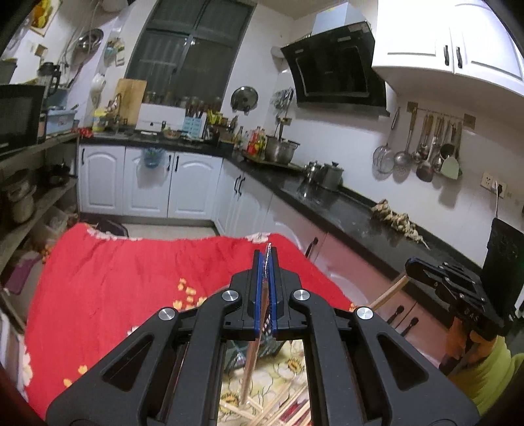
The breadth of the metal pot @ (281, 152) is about twenty-one centimetres.
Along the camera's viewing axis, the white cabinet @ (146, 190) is one hundred forty-five centimetres out.
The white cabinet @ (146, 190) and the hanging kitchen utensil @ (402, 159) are one hundred eighty centimetres apart.
